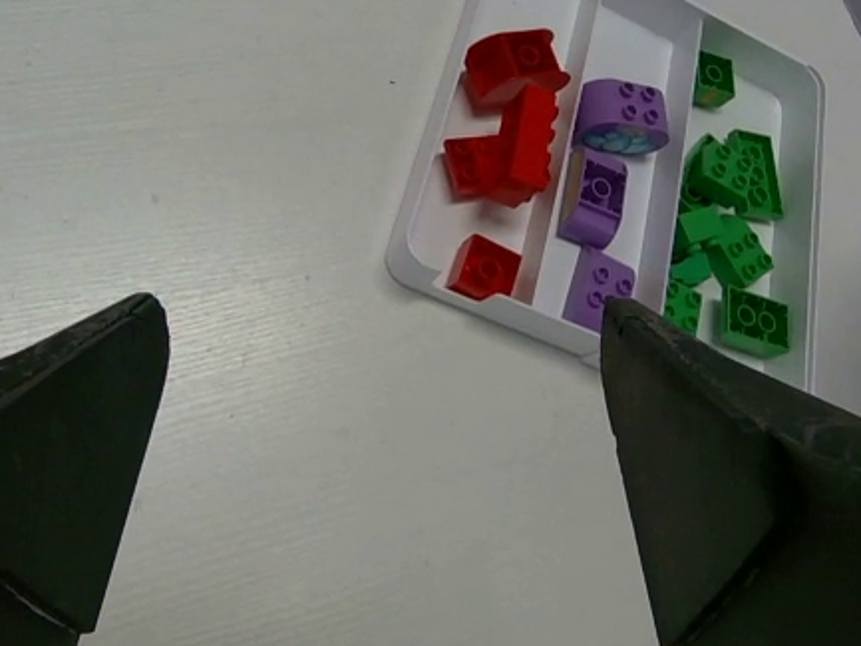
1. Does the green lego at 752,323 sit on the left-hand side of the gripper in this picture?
no
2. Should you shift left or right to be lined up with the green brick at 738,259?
right
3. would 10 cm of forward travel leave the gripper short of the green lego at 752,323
yes
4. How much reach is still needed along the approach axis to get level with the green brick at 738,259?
roughly 22.1 cm
